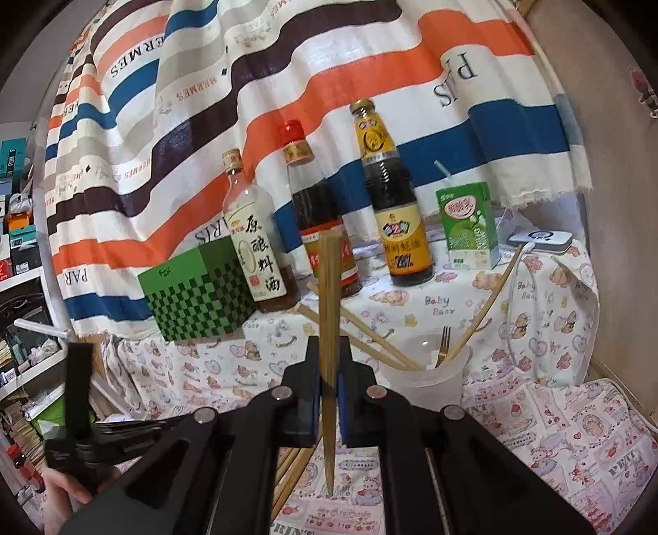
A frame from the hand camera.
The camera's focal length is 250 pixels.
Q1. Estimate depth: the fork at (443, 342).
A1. About 26.2 cm.

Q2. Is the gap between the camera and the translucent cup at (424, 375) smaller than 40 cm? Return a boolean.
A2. True

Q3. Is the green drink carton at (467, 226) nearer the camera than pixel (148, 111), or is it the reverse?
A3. The green drink carton at (467, 226).

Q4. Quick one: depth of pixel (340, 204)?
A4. About 34.6 cm.

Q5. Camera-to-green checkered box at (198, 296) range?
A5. About 32.5 cm.

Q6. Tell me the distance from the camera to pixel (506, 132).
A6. About 17.7 cm.

